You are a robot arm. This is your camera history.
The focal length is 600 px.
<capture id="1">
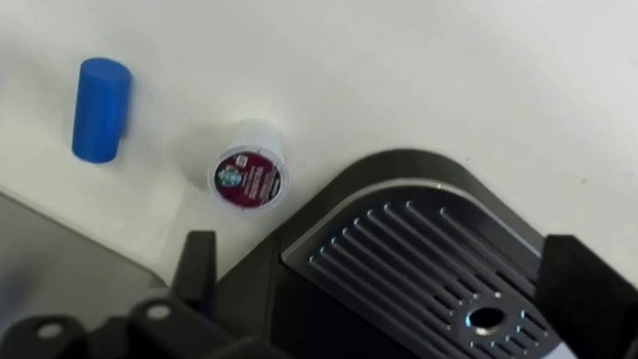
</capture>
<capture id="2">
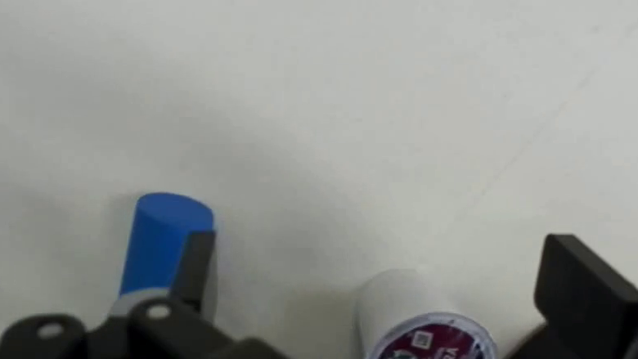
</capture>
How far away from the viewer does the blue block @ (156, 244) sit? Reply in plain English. It's roughly 21.1 centimeters from the lens.
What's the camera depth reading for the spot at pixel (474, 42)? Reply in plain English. I'd say 23.0 centimeters.
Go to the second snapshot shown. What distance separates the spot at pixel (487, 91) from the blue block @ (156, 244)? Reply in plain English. My estimate is 13.7 centimeters.
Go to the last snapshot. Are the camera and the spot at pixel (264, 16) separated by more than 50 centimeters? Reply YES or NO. NO
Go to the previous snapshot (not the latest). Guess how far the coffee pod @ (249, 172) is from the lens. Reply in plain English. I'd say 36.0 centimeters.
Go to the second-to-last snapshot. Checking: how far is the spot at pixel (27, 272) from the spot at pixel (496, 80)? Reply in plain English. I'd say 32.7 centimeters.
